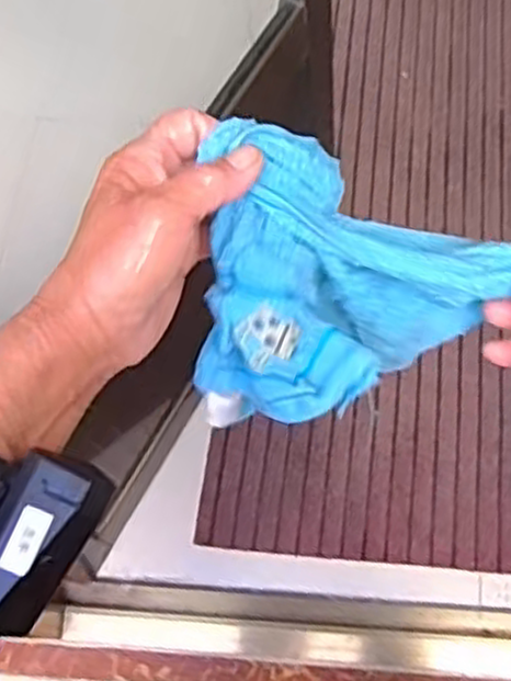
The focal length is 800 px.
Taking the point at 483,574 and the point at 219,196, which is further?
the point at 483,574

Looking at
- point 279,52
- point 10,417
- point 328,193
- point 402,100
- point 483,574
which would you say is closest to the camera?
point 10,417

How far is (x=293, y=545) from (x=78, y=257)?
93.8 centimetres

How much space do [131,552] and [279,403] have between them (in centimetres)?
90.2

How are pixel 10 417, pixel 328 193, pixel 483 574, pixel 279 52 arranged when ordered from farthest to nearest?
pixel 483 574 > pixel 279 52 > pixel 328 193 > pixel 10 417

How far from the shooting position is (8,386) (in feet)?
1.102

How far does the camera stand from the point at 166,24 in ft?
2.624

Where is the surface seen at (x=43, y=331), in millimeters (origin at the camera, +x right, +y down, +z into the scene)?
(-86, -4, 339)

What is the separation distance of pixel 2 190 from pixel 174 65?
23.2cm

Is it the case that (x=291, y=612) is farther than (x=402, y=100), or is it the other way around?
(x=402, y=100)

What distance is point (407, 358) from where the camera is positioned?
0.442 meters

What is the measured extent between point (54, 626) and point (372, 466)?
50.0 centimetres

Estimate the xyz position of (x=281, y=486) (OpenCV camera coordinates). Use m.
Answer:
(0.041, 0.219, 1.241)

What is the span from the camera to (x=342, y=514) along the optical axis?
1.216 meters

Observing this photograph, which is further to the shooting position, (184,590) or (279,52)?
(184,590)

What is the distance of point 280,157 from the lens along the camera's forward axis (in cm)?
37.2

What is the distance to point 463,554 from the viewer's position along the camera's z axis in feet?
3.899

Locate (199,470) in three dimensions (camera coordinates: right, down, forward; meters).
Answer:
(-0.083, 0.196, 1.258)

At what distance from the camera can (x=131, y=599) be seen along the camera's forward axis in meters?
1.210

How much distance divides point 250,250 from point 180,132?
0.212ft

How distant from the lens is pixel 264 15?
89.9cm

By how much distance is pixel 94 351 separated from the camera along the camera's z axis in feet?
1.144

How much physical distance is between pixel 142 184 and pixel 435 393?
0.986 metres
